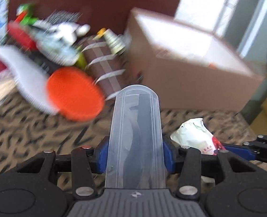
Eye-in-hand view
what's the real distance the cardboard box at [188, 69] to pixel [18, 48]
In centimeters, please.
It comes to 36.3 cm.
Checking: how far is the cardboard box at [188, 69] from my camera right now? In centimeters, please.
It's roughly 27.2 cm from the lens.
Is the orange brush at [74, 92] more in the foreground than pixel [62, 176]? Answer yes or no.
No
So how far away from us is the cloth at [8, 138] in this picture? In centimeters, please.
The cloth at [8, 138] sits about 21.8 cm away.
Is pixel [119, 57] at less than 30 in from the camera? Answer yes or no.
Yes
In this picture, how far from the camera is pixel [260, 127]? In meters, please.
About 0.954 m.
